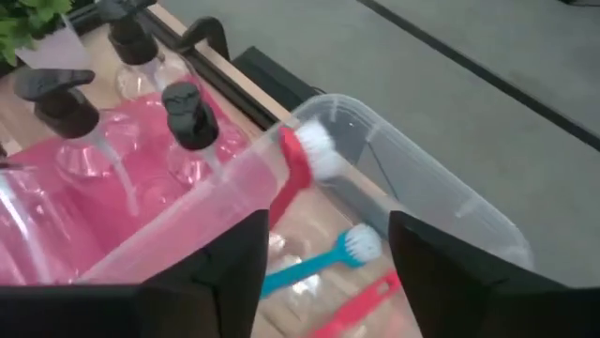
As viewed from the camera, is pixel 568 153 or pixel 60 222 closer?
pixel 60 222

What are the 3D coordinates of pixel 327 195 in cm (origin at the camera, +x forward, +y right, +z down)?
(35.6, 3.1, 3.0)

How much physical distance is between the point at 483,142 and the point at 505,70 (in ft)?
1.618

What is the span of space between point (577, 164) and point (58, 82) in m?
1.800

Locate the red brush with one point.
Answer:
[305,161]

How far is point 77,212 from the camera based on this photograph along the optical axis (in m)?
0.279

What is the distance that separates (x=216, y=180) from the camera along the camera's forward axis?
0.216 metres

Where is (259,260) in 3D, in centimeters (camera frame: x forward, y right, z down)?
(9.0, -1.2, 2.7)

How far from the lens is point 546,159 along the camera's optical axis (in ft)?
4.442

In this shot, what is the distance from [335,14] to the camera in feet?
5.884

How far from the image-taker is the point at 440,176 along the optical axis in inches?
8.69

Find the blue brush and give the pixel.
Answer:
(322, 258)

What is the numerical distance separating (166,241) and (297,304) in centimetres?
16.7

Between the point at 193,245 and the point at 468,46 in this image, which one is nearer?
the point at 193,245

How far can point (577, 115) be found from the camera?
4.784 feet

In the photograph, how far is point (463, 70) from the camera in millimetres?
1585

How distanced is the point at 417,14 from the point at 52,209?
6.584ft

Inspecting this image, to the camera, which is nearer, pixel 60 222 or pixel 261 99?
pixel 60 222

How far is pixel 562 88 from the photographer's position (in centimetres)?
152.6
